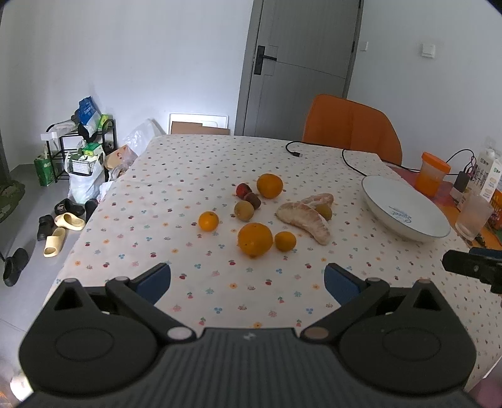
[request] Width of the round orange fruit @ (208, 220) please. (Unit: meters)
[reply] approximately 0.025 meters
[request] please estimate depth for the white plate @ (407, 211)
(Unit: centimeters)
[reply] approximately 40.8 centimeters
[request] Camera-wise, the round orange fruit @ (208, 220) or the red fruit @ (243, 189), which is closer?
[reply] the round orange fruit
